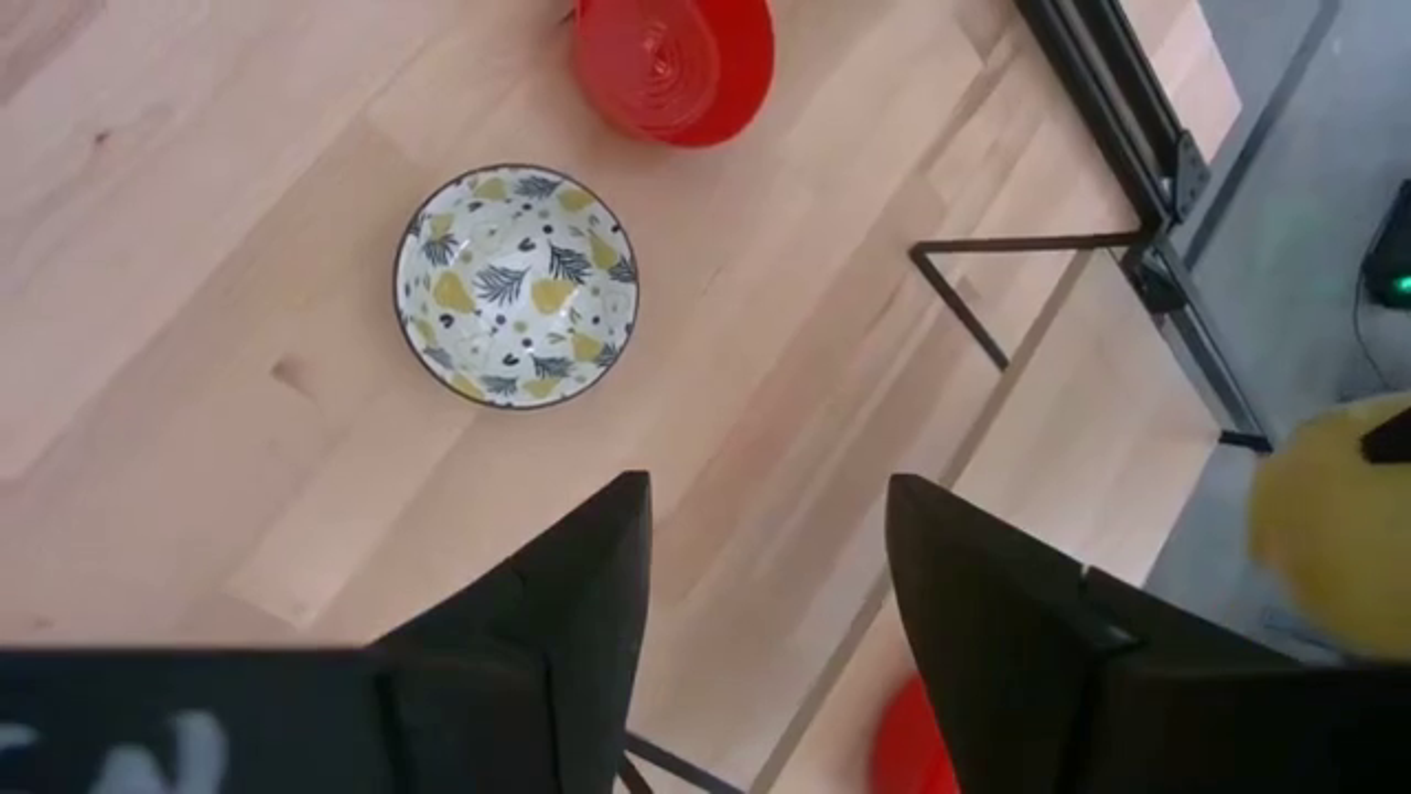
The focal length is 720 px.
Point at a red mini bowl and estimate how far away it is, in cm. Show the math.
Location: (673, 56)
Opposite edges: (578, 73), (772, 73)
Apparent size = 772 − 578 = 194 px
Actual size ≈ 11.2 cm
Distance from the camera = focal length × actual size ÷ apparent size = 720 × 11.2 ÷ 194 = 41.6 cm
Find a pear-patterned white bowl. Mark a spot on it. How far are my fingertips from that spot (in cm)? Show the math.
Where the fingertips would meet: at (769, 520), depth ≈ 10.9 cm
Pear-patterned white bowl: at (516, 263), depth ≈ 39.4 cm
Ahead = object depth − fingertip depth = 39.4 − 10.9 = 28.5 cm
Right of the fingertips ≈ -11.1 cm
Down from the fingertips ≈ -9.3 cm
Distance = √(ahead² + right² + down²) = √(28.5² + (-11.1)² + (-9.3)²) = 32.0 cm
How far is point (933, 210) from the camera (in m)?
0.543
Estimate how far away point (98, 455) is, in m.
0.325
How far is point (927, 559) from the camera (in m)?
0.090
